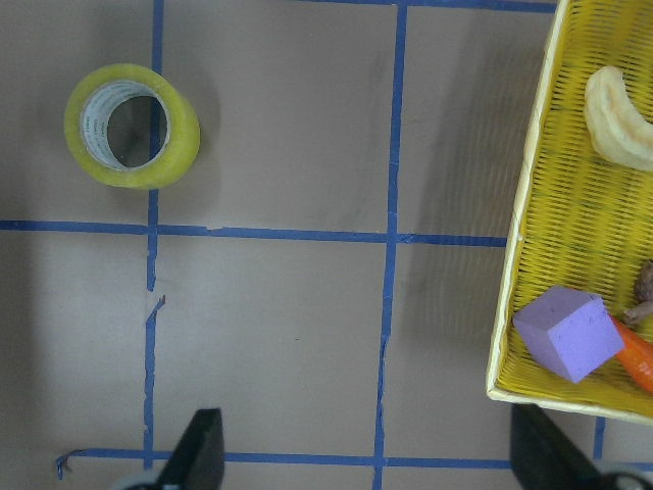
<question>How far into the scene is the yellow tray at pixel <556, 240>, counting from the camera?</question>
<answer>Approx. 0.483 meters</answer>
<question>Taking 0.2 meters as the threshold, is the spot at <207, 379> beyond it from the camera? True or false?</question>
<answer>True</answer>
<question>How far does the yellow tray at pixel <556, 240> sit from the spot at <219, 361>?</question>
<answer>Approx. 0.369 meters</answer>
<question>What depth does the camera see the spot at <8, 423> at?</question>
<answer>Approx. 0.498 meters</answer>
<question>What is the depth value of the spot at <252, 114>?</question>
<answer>Approx. 0.477 meters</answer>
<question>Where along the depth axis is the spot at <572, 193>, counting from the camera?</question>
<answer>Approx. 0.482 meters</answer>
